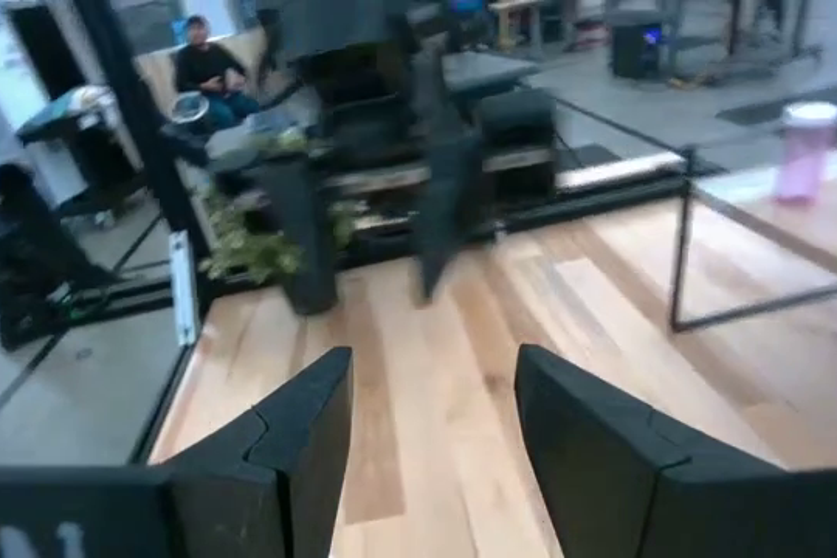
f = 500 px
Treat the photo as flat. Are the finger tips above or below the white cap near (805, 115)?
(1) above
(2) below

2

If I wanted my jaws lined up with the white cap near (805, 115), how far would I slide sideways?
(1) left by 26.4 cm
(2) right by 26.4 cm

2

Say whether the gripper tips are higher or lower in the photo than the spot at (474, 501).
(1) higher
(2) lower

1

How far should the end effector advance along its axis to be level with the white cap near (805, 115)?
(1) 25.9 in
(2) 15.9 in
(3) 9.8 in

3

